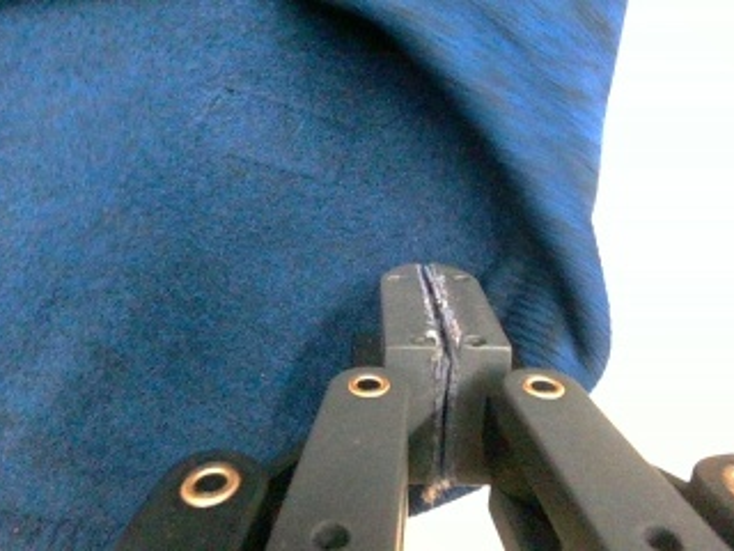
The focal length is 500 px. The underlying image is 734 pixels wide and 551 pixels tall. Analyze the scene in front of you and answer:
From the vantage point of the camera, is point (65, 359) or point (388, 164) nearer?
point (65, 359)

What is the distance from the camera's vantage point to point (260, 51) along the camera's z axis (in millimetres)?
127

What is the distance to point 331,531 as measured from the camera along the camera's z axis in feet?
0.162

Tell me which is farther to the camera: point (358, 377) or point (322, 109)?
point (322, 109)

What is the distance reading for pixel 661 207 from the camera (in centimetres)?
13.5

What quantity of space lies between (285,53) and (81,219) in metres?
0.064

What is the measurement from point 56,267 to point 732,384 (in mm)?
165

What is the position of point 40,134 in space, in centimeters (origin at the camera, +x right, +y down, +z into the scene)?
(-7.6, -3.3, 11.7)

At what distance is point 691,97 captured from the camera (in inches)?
5.74

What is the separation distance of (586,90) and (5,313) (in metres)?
0.144

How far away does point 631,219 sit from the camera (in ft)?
0.440

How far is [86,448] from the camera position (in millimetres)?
103

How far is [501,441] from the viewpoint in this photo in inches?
2.92

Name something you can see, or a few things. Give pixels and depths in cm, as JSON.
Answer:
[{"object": "blue fabric", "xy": [180, 255], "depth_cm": 11.6}]

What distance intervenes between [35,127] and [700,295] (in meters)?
0.171

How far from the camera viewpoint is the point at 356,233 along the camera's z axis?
0.124 metres

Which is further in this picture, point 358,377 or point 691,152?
point 691,152

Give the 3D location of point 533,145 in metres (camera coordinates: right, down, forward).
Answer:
(0.037, -0.029, 0.108)
